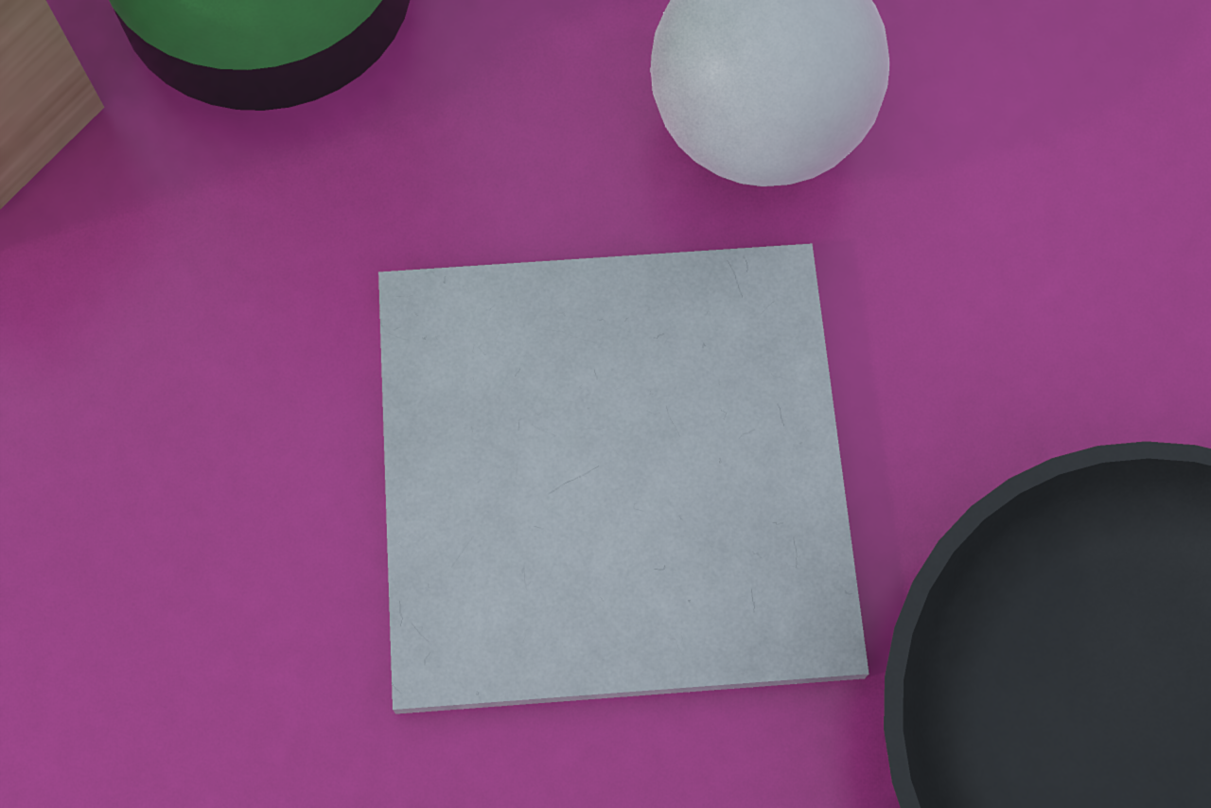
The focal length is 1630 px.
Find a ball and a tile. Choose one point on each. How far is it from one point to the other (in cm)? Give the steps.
Ball: at (769, 83), depth: about 27.4 cm
Tile: at (613, 480), depth: about 28.5 cm
Gap across the image: about 7.2 cm
Depth gap = 28.5 - 27.4 = 1.1 cm
Straight-line distance = sqrt(gap across the image^2 + depth gap^2) = sqrt(7.2^2 + 1.1^2) = 7.3 cm
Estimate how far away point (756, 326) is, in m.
0.295
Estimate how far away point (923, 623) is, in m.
0.263
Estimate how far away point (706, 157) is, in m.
0.289
